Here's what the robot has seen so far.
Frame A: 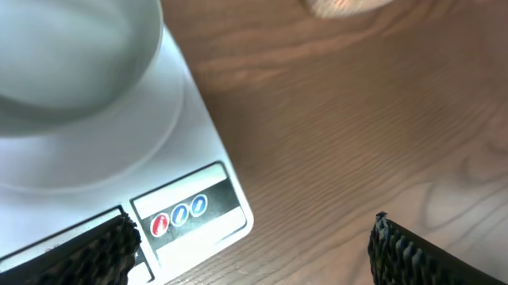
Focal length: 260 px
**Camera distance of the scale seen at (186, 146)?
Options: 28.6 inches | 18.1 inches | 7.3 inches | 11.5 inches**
7.3 inches

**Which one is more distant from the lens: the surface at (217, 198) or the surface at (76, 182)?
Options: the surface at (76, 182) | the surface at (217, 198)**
the surface at (217, 198)

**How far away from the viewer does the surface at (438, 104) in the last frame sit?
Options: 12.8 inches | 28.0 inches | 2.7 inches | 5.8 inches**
12.8 inches

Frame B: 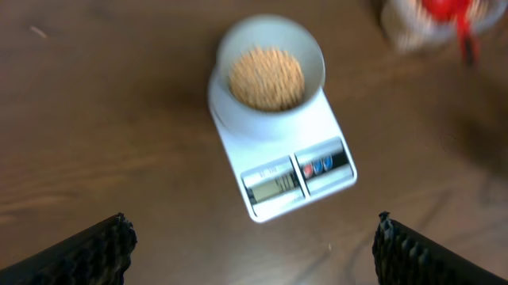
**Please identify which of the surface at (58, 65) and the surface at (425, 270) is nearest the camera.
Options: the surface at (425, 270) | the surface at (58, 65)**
the surface at (425, 270)

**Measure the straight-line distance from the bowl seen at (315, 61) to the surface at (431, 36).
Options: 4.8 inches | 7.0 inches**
7.0 inches

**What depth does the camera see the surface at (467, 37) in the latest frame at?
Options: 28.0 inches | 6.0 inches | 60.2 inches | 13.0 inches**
13.0 inches

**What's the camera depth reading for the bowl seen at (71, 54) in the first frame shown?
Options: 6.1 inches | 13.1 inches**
6.1 inches

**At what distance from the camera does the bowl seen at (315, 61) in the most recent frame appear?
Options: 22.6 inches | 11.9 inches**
11.9 inches

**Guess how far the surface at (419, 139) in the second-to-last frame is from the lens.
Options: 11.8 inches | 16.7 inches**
11.8 inches

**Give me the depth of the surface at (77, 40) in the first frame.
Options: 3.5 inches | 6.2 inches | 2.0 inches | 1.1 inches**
6.2 inches

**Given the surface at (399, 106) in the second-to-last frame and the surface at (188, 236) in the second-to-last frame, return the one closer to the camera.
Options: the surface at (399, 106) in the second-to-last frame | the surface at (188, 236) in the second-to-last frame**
the surface at (188, 236) in the second-to-last frame

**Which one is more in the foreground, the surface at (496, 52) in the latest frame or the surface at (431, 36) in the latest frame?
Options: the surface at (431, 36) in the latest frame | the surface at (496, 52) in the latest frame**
the surface at (431, 36) in the latest frame

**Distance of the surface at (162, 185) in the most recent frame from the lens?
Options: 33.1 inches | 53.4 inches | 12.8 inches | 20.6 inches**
12.8 inches

